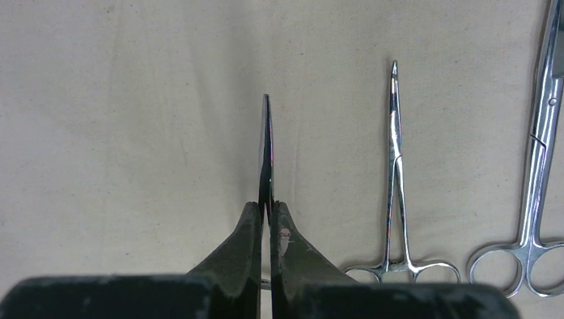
<question>Is the spot at (83, 48) farther from the camera than the spot at (159, 223)?</question>
<answer>no</answer>
<question>How far from the camera would you say the spot at (154, 125) is?</question>
<answer>6.2 in, roughly.</answer>
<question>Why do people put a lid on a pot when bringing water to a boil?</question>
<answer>The lid traps heat so the water boils sooner.</answer>
<question>The slim clamp seen at (397, 172) — depth?</question>
<answer>Close to 6.3 in.</answer>
<question>How far into the scene is the spot at (462, 168), counting from the camera?</question>
<answer>About 6.3 in from the camera.</answer>
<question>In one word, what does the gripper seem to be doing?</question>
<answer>Grasping</answer>
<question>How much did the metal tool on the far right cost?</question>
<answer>I can't tell its price from the photo.</answer>
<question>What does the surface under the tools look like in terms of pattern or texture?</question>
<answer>Mostly plain, with faint creases</answer>
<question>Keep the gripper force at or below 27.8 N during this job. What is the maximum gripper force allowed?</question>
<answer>27.8 N</answer>
